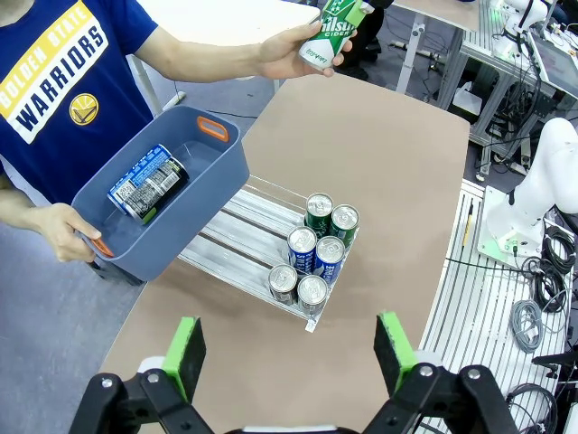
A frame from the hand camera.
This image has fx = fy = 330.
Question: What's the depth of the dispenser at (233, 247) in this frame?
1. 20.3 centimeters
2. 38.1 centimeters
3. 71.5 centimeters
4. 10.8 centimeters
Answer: 3. 71.5 centimeters

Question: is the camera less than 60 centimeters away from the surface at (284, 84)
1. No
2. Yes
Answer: 1. No

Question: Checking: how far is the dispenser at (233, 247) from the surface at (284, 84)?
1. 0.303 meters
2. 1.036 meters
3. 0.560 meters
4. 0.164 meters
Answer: 3. 0.560 meters

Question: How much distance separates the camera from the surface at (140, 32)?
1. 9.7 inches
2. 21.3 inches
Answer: 2. 21.3 inches

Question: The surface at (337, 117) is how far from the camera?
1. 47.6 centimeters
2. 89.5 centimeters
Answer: 2. 89.5 centimeters

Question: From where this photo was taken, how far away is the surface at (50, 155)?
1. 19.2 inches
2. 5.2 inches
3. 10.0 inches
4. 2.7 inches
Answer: 1. 19.2 inches

